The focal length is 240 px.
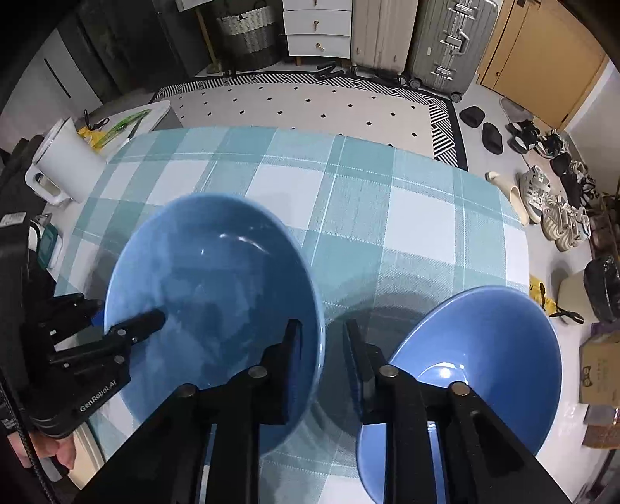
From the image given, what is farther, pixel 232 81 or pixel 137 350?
pixel 232 81

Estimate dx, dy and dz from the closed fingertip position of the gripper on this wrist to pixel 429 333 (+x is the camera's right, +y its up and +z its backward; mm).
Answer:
(67, -4, -5)

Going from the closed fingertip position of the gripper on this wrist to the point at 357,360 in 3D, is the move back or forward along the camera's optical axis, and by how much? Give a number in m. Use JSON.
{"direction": "back", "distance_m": 0.043}

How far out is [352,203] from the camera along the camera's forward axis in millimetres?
233

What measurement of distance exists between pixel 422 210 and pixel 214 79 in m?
1.619

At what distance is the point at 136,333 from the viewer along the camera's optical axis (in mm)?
133

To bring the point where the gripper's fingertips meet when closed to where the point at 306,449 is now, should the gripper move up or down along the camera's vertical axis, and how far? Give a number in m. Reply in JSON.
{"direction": "down", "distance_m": 0.126}

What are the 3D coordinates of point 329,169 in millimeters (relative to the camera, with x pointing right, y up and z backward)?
(10, 109, -246)

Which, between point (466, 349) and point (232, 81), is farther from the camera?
point (232, 81)

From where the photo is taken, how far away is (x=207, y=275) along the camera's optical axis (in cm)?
18.3

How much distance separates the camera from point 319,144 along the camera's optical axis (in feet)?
0.845

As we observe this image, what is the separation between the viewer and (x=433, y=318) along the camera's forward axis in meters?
0.119

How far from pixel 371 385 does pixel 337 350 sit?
124 mm

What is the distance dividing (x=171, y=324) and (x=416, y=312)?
218 millimetres

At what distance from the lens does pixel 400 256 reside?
21.6 cm

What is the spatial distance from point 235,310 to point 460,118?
51.70 inches

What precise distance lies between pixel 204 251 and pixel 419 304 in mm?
190

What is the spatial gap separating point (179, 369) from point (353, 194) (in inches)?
9.23

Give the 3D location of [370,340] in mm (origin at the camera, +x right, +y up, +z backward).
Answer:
(43, -62, -195)

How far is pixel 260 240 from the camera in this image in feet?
0.549

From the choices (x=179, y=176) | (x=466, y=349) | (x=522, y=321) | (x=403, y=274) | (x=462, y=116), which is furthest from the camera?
(x=462, y=116)

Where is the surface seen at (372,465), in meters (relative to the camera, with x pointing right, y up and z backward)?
(0.031, -0.117, -0.103)

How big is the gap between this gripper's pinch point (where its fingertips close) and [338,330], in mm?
73

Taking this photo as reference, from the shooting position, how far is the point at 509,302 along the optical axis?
0.396ft

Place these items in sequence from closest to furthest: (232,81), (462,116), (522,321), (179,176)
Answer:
(522,321)
(179,176)
(462,116)
(232,81)

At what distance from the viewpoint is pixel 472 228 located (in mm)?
223

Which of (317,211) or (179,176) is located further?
(179,176)
